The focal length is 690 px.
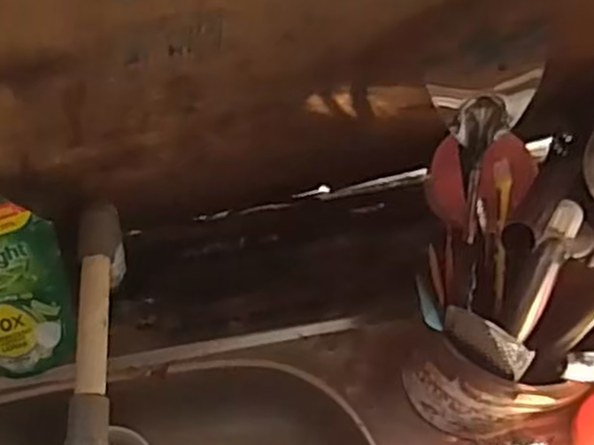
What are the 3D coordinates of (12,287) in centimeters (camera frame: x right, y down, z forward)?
(-23.3, 5.3, 53.7)

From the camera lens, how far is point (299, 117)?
0.572 meters

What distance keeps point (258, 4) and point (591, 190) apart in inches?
10.36

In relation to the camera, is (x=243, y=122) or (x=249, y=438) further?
(x=249, y=438)

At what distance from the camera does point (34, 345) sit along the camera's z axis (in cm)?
56.6

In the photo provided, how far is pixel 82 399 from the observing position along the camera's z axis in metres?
0.451

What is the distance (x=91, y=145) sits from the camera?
0.514 meters

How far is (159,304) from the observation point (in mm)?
635

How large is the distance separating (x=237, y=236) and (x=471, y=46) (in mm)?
263

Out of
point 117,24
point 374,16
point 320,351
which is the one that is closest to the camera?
point 117,24

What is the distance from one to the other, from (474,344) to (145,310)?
0.290m

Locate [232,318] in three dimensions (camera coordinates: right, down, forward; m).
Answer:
(-0.061, 0.089, 0.637)

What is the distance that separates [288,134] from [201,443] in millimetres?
323

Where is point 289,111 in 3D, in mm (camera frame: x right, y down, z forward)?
(-9, -86, 560)

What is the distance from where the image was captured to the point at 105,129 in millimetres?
501

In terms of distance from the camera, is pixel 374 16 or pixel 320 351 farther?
pixel 320 351

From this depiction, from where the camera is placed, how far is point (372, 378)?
2.083 ft

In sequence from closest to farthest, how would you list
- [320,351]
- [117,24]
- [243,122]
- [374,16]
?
[117,24], [374,16], [243,122], [320,351]

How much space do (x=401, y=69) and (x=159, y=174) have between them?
8.10 inches

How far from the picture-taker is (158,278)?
0.650 meters

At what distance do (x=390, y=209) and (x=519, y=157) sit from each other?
0.119m

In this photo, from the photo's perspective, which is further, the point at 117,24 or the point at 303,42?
the point at 303,42

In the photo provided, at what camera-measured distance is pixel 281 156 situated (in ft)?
2.072
